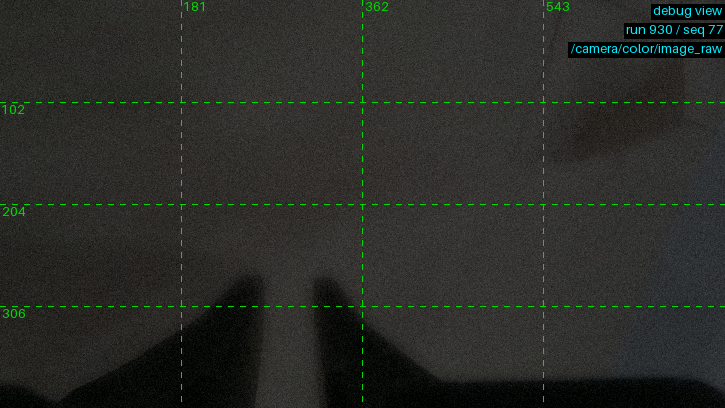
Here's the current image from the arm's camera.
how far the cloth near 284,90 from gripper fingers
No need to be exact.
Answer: 83 millimeters
